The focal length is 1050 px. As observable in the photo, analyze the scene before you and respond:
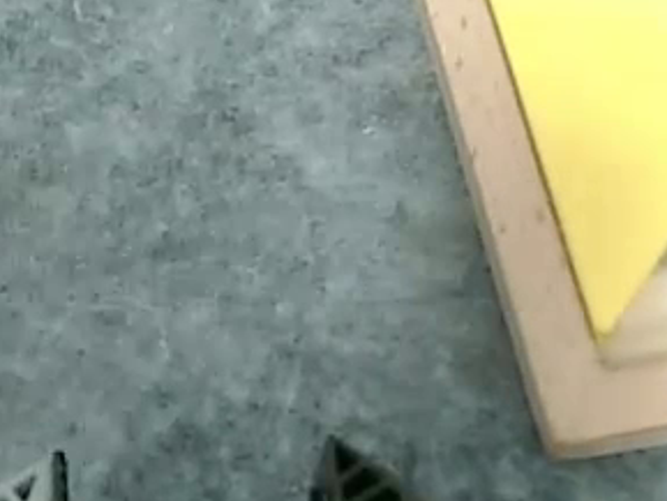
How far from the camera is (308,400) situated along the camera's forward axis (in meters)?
0.164

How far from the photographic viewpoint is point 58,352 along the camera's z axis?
0.167 metres

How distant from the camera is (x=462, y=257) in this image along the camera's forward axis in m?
0.170

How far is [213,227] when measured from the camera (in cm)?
17.2

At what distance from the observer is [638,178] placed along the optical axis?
0.166 m

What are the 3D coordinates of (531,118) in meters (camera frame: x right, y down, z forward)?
(0.030, -0.020, 0.169)

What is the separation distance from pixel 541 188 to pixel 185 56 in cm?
6.3

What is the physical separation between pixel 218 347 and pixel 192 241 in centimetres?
1.8

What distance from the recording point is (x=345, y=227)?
172 millimetres

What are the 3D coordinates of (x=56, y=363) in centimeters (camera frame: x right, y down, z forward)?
(-4.5, 1.8, 16.6)

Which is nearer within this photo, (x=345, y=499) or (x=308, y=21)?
(x=345, y=499)

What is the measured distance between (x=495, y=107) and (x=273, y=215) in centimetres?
3.8

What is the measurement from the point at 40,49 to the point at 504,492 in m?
0.107

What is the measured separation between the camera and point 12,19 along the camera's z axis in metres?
0.185

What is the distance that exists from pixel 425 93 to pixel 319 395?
0.174 ft

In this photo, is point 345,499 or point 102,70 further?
point 102,70

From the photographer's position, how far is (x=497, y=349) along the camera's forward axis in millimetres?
165

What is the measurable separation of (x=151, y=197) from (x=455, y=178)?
4.9 centimetres

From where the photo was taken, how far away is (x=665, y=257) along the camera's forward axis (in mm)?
163

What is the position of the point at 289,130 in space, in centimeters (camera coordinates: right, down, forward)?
(-0.7, -2.0, 17.7)
